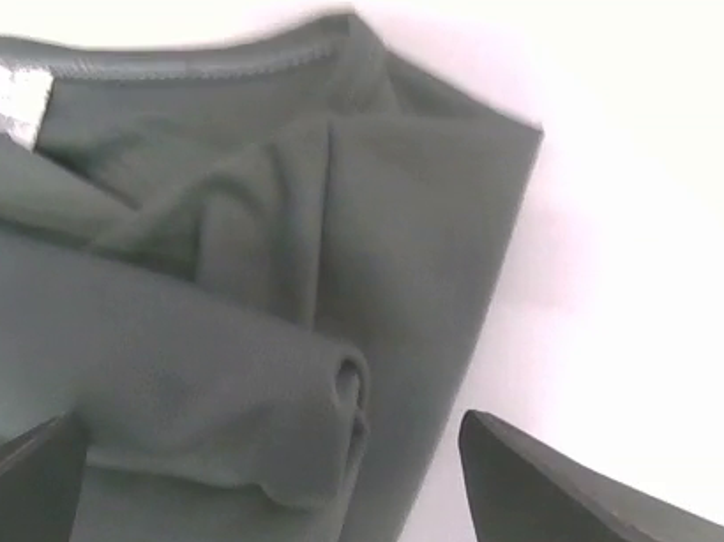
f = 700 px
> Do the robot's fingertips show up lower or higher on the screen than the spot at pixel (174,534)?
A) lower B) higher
B
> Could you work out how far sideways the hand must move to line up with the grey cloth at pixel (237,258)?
10mm to the left
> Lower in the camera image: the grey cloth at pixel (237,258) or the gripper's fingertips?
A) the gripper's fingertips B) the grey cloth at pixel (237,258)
A
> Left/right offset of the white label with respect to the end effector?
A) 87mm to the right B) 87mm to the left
B
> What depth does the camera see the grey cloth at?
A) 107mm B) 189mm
B
